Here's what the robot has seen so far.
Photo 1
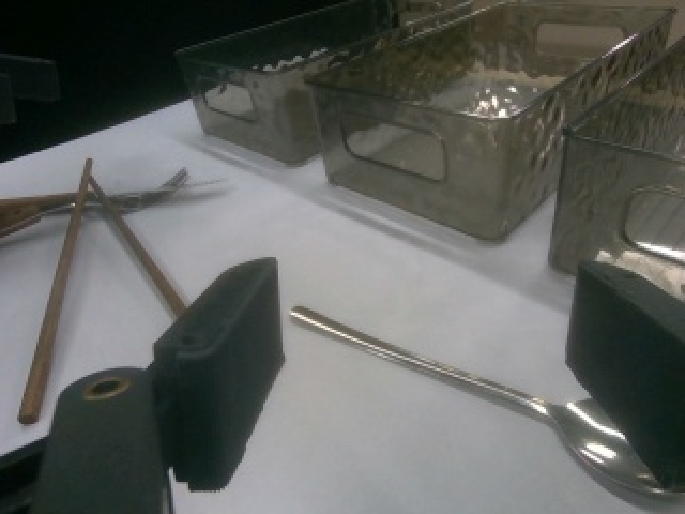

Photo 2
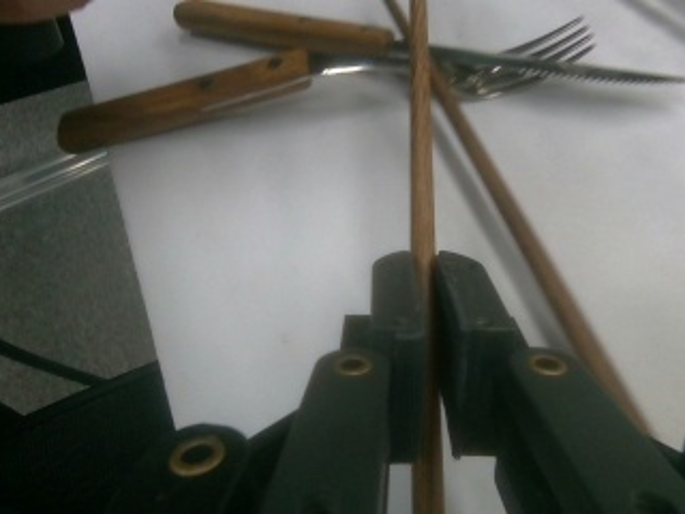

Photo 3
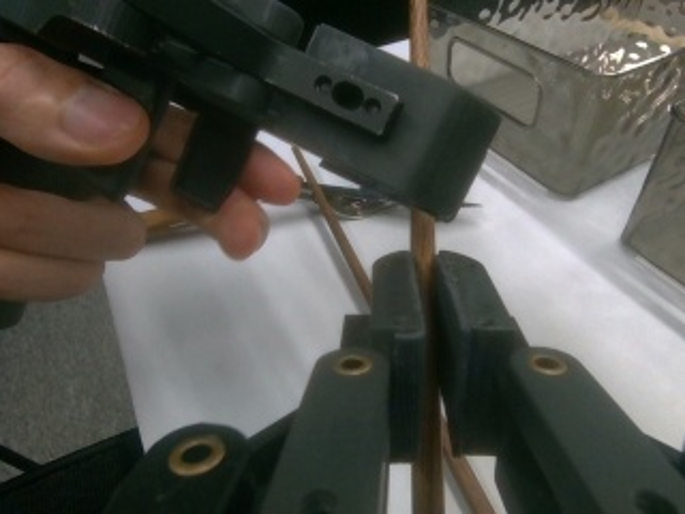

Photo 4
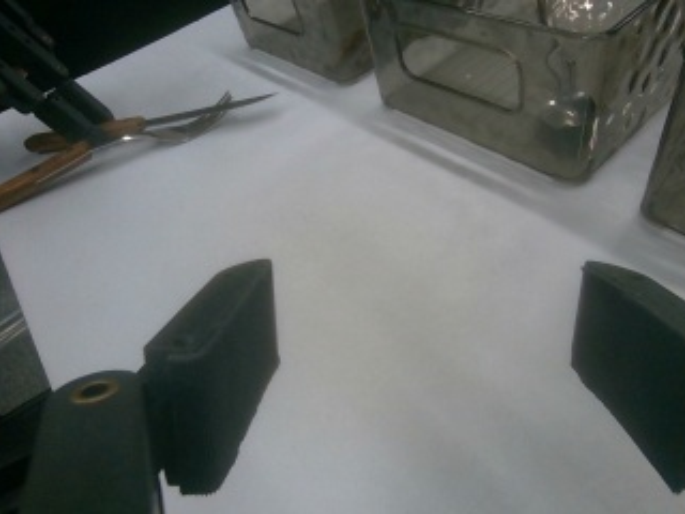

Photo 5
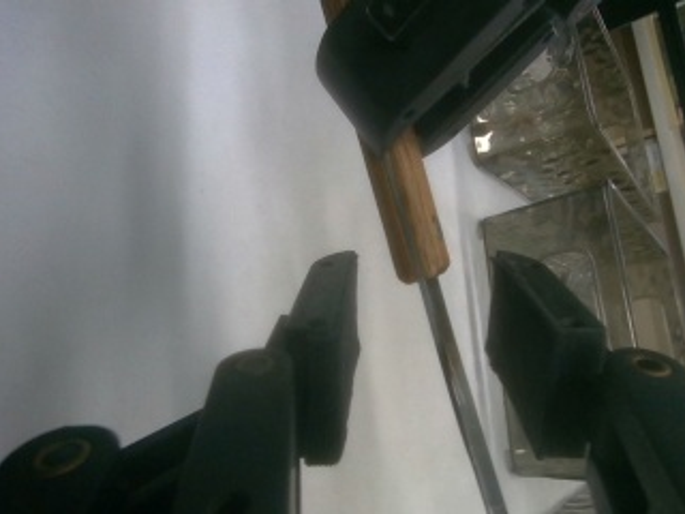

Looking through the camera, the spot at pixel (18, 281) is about 4.1 inches away.
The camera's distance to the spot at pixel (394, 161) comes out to 3.7 inches.
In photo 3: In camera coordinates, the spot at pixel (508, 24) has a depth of 13.9 inches.
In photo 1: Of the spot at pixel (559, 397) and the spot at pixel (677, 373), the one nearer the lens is the spot at pixel (677, 373).
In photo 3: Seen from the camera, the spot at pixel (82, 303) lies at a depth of 45.0 inches.
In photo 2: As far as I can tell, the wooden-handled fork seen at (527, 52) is 7.0 inches from the camera.
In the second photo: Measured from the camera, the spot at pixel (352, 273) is 5.6 inches away.
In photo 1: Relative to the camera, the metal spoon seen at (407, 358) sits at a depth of 8.3 inches.
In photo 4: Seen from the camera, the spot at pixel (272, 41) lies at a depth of 15.1 inches.
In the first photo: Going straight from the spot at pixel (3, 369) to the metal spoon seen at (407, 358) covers 8.0 inches.
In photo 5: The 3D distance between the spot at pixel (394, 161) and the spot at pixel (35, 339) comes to 3.3 inches.
